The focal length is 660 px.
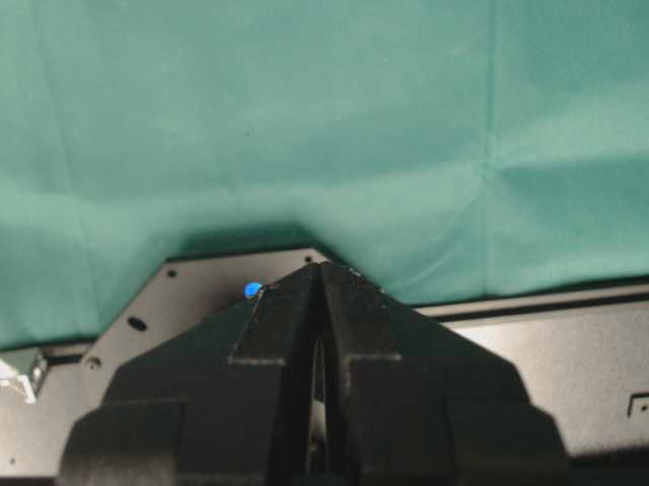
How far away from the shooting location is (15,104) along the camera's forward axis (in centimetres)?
31.6

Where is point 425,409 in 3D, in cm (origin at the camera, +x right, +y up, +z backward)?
(1.2, -1.8, -7.7)

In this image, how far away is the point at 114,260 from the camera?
0.354m

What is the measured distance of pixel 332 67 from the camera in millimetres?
318

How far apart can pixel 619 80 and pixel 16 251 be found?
32.2 cm

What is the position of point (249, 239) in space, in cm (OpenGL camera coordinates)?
(-3.7, 0.7, -35.4)

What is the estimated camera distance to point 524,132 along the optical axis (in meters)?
0.339

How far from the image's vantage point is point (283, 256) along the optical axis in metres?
0.348

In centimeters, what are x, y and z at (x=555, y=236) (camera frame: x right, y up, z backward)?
(13.0, 0.9, -36.6)

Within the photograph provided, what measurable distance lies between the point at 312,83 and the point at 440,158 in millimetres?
77

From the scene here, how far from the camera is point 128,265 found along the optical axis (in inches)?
14.02

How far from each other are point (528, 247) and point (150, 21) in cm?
22.9

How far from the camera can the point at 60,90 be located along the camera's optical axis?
31.4 centimetres

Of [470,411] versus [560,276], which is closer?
[470,411]

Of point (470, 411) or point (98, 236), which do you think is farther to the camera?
point (98, 236)

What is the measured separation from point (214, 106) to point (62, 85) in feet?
0.236

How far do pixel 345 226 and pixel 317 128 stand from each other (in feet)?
0.183

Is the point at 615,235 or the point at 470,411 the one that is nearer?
the point at 470,411

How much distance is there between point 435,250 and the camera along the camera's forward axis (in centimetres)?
36.5

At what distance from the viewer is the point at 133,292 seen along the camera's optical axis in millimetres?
363

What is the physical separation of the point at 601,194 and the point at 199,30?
226 millimetres
